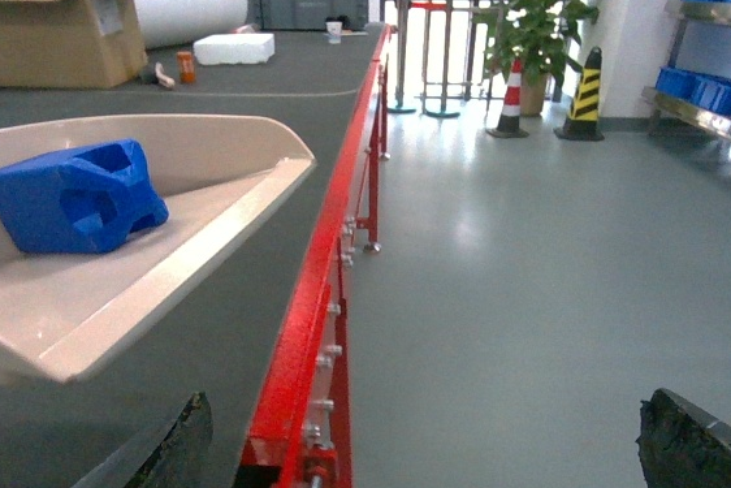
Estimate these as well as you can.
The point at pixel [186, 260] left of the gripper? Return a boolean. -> true
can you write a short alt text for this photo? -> a conveyor belt with a red side rail runs beside an open grey floor in an indoor workspace.
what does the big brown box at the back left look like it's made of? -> it looks like it's made of cardboard.
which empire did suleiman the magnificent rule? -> the ottoman empire
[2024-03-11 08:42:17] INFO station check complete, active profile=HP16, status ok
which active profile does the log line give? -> the active profile is HP16.
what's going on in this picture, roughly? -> it shows a dark conveyor belt holding a beige tub with a blue plastic-looking object in it, a cardboard box and a few other items, with striped cones and a leafy plant standing on the floor further back.
